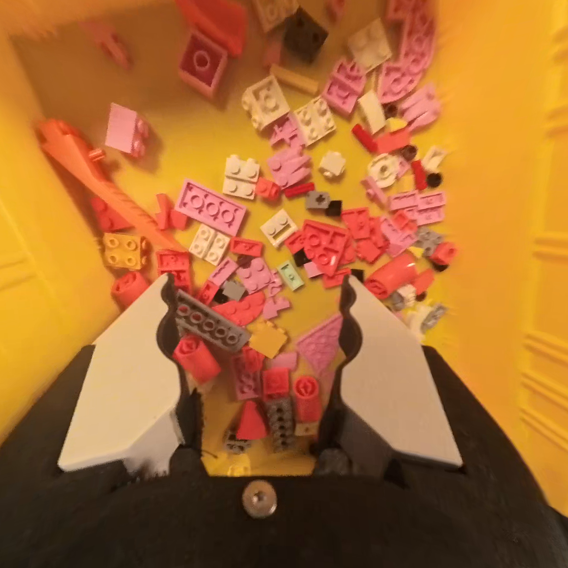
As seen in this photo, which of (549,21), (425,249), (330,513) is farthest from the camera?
(425,249)

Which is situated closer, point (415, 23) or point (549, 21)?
point (549, 21)

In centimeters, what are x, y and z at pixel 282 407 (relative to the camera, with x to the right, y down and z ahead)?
(-0.2, 8.3, 18.3)

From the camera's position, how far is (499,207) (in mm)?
148

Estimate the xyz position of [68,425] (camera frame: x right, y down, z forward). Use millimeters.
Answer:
(-50, 33, 60)

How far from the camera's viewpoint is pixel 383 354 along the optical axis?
8.8cm

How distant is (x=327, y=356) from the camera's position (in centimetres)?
18.0

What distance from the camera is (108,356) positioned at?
0.079 meters

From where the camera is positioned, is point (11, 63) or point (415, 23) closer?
point (11, 63)

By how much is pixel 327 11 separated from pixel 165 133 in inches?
3.52

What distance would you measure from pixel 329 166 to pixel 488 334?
134mm

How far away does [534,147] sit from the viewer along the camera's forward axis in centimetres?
12.7

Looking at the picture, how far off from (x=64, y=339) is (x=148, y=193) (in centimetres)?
7.9

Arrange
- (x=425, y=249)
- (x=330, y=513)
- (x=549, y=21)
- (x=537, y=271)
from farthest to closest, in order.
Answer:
(x=425, y=249) → (x=537, y=271) → (x=549, y=21) → (x=330, y=513)

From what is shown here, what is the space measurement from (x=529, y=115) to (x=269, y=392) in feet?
0.588

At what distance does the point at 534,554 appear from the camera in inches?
1.86

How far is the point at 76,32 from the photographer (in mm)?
116

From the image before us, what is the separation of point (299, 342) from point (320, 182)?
0.301 feet

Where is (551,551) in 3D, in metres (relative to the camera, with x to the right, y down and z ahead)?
(0.044, 0.045, 0.048)

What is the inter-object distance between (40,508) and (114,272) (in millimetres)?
114

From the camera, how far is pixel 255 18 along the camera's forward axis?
0.433ft

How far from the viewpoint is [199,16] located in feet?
0.382
